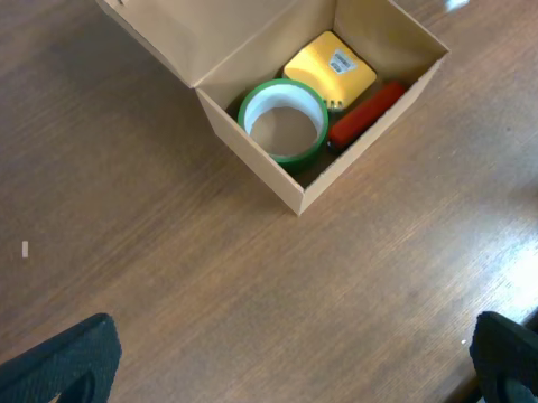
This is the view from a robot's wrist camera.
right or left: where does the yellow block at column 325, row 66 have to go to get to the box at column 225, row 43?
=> left
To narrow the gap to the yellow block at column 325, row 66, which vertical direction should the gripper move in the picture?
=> up
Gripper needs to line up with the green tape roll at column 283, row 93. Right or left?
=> left
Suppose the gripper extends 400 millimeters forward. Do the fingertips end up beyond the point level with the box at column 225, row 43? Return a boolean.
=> true
